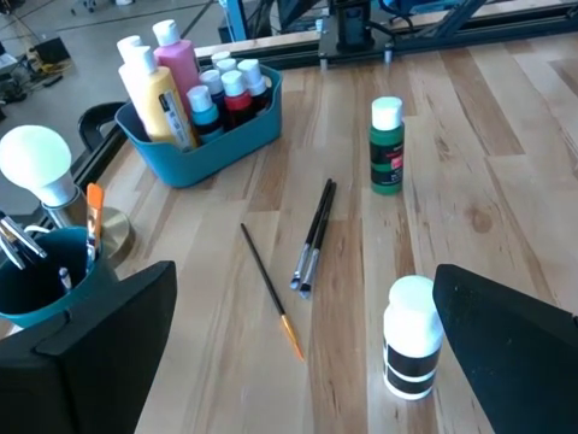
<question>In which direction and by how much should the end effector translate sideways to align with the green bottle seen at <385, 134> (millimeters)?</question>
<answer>97mm right</answer>
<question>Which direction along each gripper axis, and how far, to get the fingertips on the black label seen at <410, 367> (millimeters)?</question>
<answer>72mm right / 106mm down / 92mm forward</answer>
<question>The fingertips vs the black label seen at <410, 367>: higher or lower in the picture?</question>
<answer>higher</answer>
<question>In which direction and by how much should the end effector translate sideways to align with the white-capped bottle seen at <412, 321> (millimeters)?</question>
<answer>65mm right</answer>
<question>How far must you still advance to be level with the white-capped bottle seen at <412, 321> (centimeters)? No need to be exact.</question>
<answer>8cm</answer>
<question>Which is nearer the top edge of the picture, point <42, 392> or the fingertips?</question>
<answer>the fingertips</answer>
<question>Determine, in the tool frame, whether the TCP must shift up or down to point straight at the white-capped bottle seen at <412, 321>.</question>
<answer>down</answer>
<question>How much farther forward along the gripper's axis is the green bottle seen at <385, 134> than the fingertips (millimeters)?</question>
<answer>278mm</answer>
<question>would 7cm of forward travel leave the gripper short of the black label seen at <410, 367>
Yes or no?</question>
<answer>yes</answer>
